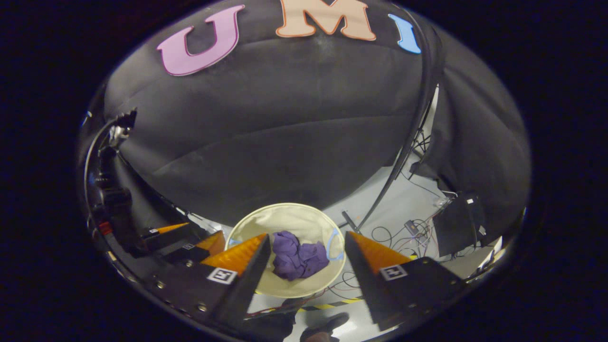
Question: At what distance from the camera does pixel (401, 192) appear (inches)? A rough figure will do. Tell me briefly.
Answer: From where the picture was taken, pixel (401, 192) is about 37 inches away.

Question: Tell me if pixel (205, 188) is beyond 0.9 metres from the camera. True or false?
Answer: False.

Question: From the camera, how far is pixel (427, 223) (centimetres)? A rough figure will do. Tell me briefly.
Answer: In camera coordinates, pixel (427, 223) has a depth of 71 centimetres.

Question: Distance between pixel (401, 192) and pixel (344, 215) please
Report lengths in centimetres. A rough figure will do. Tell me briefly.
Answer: The direct distance between pixel (401, 192) and pixel (344, 215) works out to 48 centimetres.

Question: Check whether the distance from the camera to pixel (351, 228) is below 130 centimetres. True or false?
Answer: True.

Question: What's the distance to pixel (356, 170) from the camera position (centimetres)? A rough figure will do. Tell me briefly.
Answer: In this image, the depth of pixel (356, 170) is roughly 70 centimetres.

